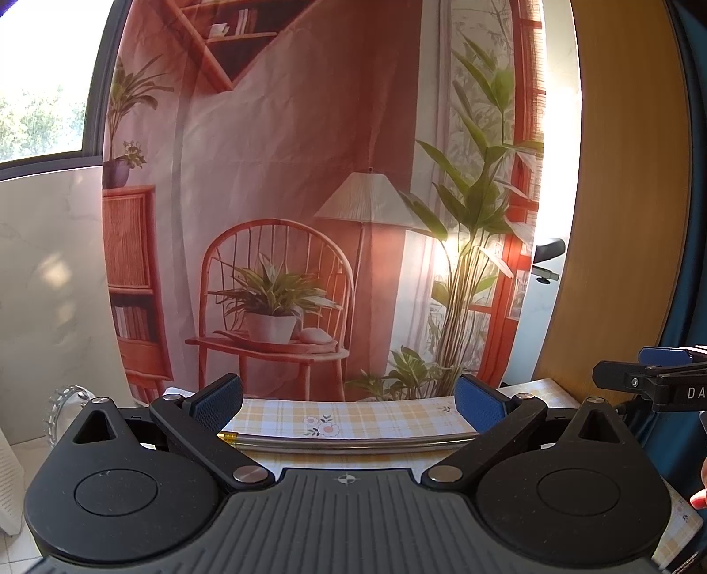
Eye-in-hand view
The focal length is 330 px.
The camera sees point x=602, y=297 at a depth of 62.3 centimeters.
Going straight from point x=324, y=81 to point x=480, y=301 covers 70.8 centimeters.
The estimated depth of point x=381, y=107 from the camera is 70.1 centimeters.
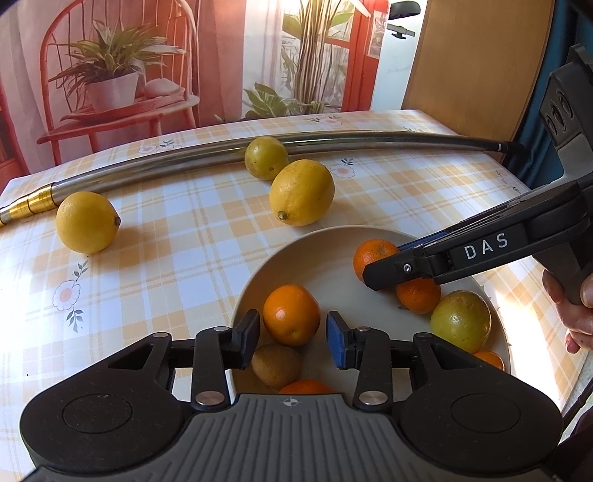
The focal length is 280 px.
The camera sees point x=307, y=197 at a depth of 22.2 centimeters.
Going straight from point x=67, y=159 to point x=377, y=397 covers 85.5 centimeters.
The estimated depth of point x=377, y=397 from the camera is 6.0 centimeters.
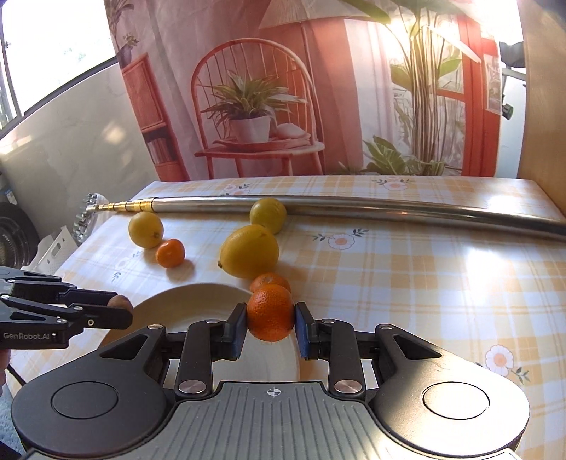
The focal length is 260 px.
The camera sees point x=391, y=277 at a depth of 24.5 centimeters.
Going straight from point x=412, y=47 to point x=313, y=63 covers 25.9 centimeters.
The estimated depth of point x=182, y=161 from the camera is 94.6 centimeters.
